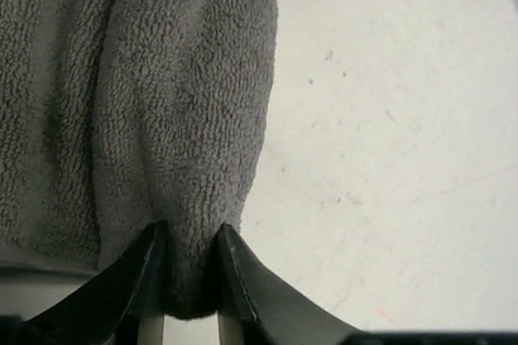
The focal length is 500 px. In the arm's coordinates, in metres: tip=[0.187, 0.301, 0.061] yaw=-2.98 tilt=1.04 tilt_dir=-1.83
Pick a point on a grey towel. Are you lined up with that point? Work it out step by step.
Grey towel: pixel (28, 52)
Where the gripper would land if lowered straight down: (113, 226)
Gap right in the picture ≈ -0.042 m
Gap up in the picture ≈ 0.054 m
Picture right, in the arm's axes = (cos(yaw), sin(yaw)) = (cos(-2.98), sin(-2.98)) = (-0.987, -0.161)
Picture up, in the arm's axes = (-sin(yaw), cos(yaw)) = (0.161, -0.987)
Move = gap right · picture right + gap up · picture up = -0.042 · (-0.987, -0.161) + 0.054 · (0.161, -0.987) = (0.050, -0.047) m
Target = tip + move = (0.187, 0.301) + (0.050, -0.047) = (0.237, 0.254) m
Length of the move = √(0.050² + (-0.047)²) = 0.069 m
Lined up (within 0.02 m)? 0.069 ≥ 0.02, so no
